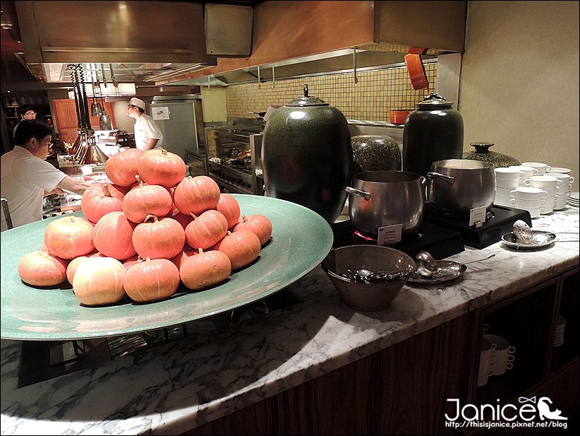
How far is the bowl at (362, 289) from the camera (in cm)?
102.1
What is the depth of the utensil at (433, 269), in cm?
115.6
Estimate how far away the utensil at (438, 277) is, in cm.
114.3
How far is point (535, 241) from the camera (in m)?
1.36
